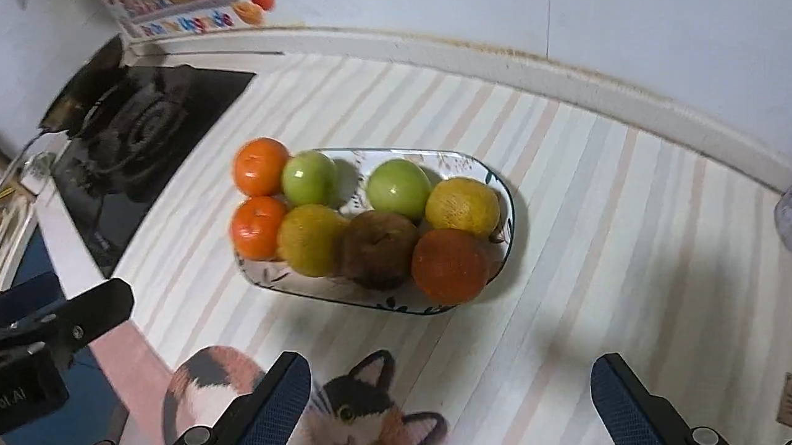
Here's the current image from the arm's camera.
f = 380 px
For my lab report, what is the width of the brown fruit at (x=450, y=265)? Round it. Maybe 5 cm.
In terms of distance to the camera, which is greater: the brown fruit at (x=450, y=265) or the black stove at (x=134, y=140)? The black stove is further away.
